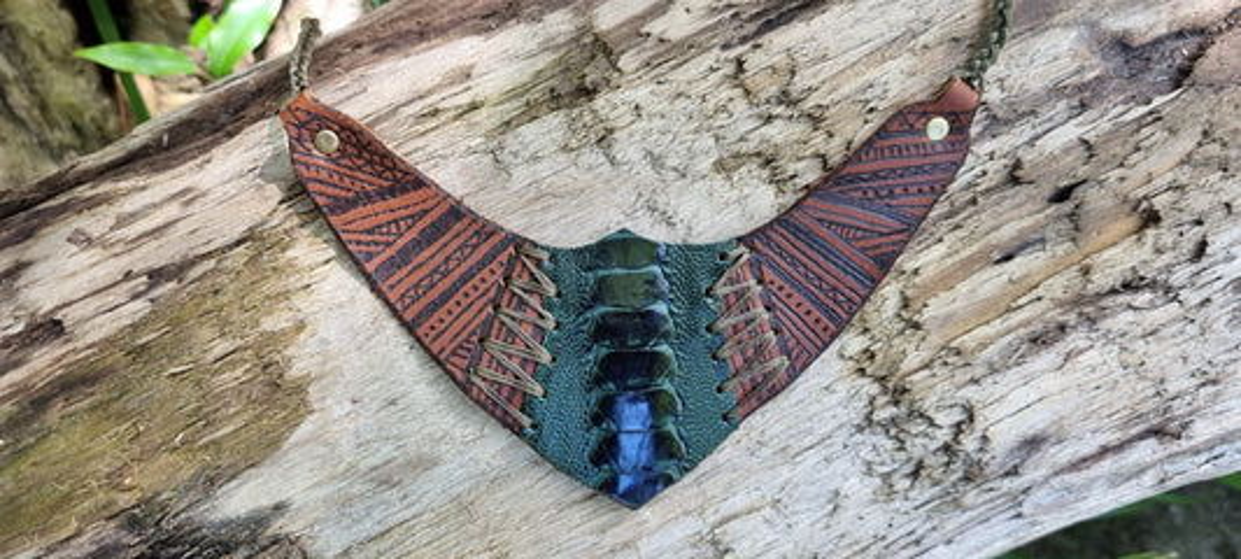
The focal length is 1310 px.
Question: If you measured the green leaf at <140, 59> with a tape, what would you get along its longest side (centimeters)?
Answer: Taking its longest dimension, the green leaf at <140, 59> measures about 4.6 cm.

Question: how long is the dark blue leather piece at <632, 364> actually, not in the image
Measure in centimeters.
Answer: The span of the dark blue leather piece at <632, 364> along its longest direction is 7.8 cm.

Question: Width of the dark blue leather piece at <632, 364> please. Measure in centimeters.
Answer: A grasp on the dark blue leather piece at <632, 364> requires a jaw opening of about 5.5 cm.

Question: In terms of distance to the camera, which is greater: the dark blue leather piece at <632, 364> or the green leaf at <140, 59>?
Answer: Of the dark blue leather piece at <632, 364> and the green leaf at <140, 59>, the more distant from the viewpoint is the green leaf.

